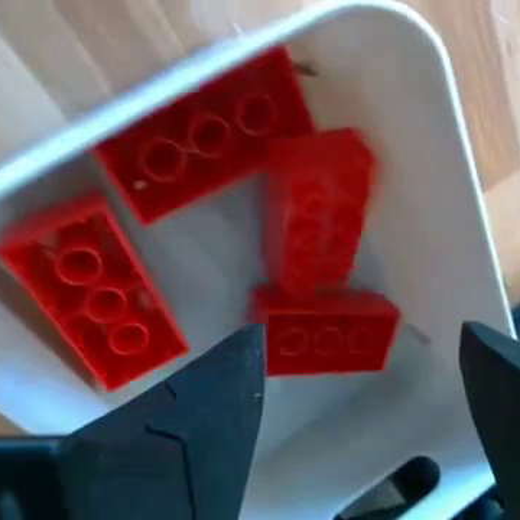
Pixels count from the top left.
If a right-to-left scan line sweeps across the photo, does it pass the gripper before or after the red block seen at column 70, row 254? Before
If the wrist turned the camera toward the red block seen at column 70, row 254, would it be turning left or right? Left
